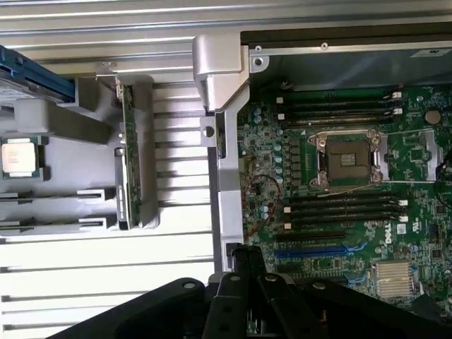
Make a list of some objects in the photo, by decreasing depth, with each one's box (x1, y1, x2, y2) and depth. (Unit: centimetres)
blue plastic part: [345, 273, 367, 286], 36.0 cm
green motherboard: [238, 85, 452, 317], 35.9 cm
CPU processor chip: [308, 130, 382, 189], 35.9 cm
blue plastic part: [274, 243, 367, 258], 35.7 cm
silver heatsink: [376, 261, 412, 298], 35.6 cm
CPU processor chip: [1, 137, 49, 180], 35.3 cm
green circuit board card: [119, 84, 141, 228], 31.6 cm
blue plastic part: [0, 45, 76, 102], 24.4 cm

